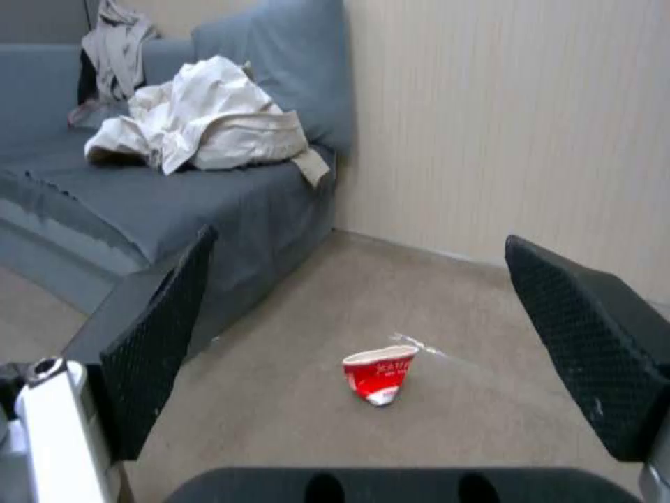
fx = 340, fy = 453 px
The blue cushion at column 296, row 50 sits 107.7 centimetres from the camera.
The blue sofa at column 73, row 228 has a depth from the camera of 79.5 centimetres.
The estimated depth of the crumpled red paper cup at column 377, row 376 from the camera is 69.3 centimetres.
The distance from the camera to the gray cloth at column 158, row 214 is 71.4 centimetres.
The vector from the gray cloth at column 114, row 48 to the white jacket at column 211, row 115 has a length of 90.6 centimetres.
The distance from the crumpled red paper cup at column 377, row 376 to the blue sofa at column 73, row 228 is 74.3 centimetres.
